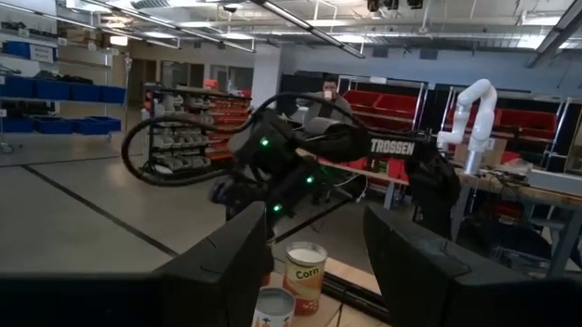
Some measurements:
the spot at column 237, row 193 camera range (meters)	0.390
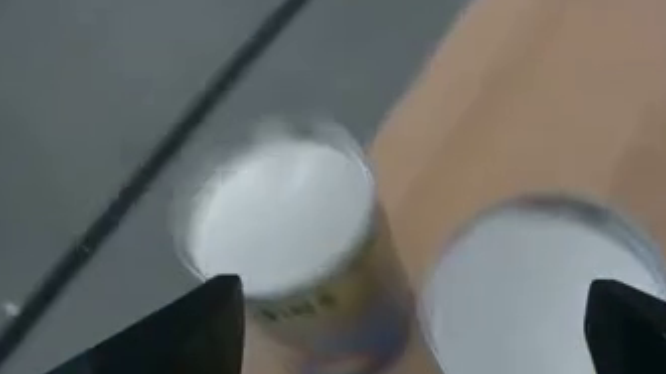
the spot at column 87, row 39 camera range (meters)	2.141
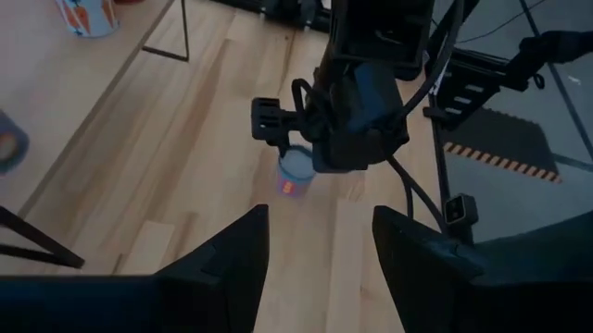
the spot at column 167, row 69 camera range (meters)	0.568
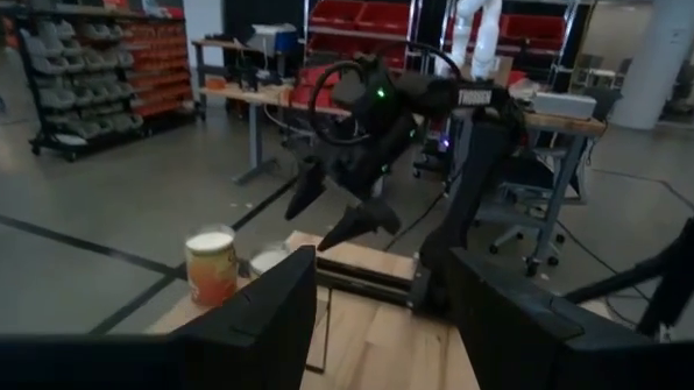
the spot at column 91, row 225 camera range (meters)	2.660
